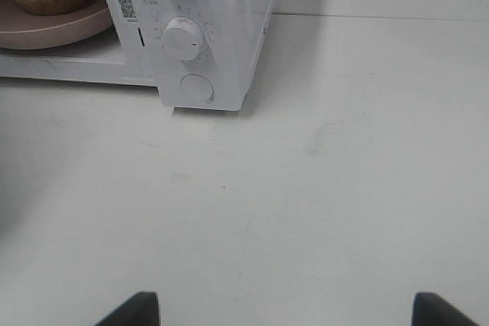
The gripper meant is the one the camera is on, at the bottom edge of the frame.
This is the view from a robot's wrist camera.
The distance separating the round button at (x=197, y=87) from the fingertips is 17in.
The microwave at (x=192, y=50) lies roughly 15in from the fingertips.
